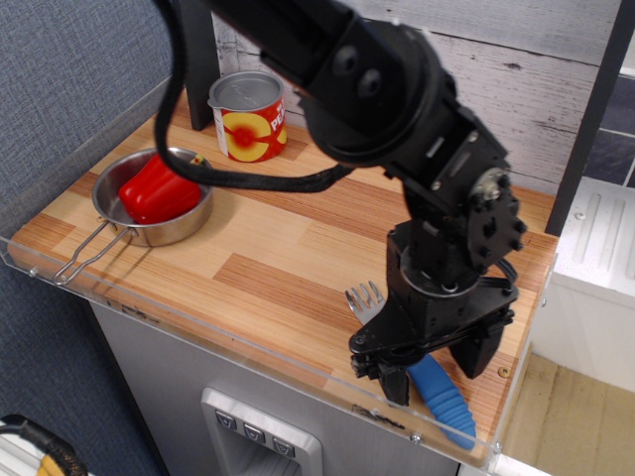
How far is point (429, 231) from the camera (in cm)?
28.0
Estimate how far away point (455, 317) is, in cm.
32.3
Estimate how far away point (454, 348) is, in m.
0.390
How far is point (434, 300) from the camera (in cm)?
30.4
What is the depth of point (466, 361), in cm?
37.7
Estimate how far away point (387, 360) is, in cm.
33.6
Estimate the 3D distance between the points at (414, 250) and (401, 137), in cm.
12.3
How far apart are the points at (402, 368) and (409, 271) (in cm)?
6.5
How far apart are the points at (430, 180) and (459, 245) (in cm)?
6.0
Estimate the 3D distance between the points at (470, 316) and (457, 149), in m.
0.142
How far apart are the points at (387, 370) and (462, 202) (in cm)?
12.8
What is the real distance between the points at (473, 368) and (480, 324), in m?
0.035
